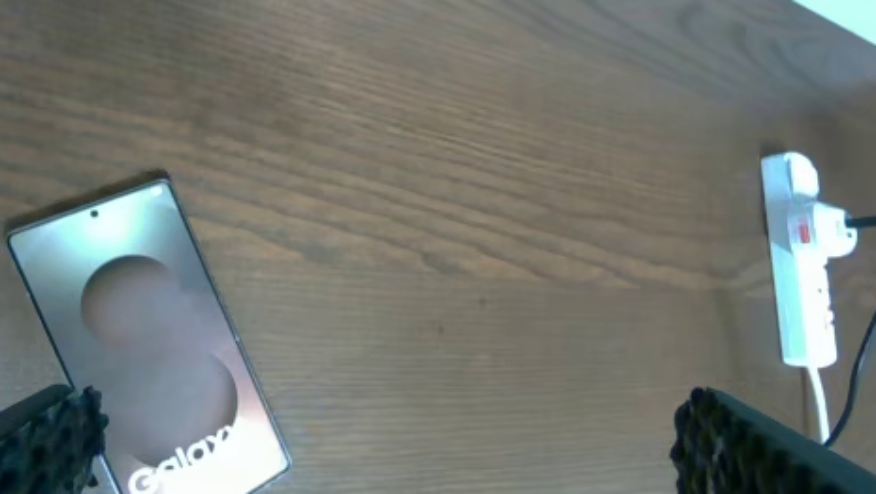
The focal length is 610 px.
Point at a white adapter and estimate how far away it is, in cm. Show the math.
Position in the image: (812, 236)
Endpoints: (803, 157), (826, 365)
Size in the image = √((826 − 803)² + (365 − 157)²) = 209 px
Real size ≈ 20.1 cm
Distance from the camera = focal length × real size ÷ size in the image = 610 × 20.1 ÷ 209 = 58.7 cm
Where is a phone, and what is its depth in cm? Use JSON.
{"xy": [110, 263], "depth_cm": 28.8}
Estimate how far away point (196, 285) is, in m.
0.306
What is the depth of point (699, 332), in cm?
52.2
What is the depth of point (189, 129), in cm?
32.7
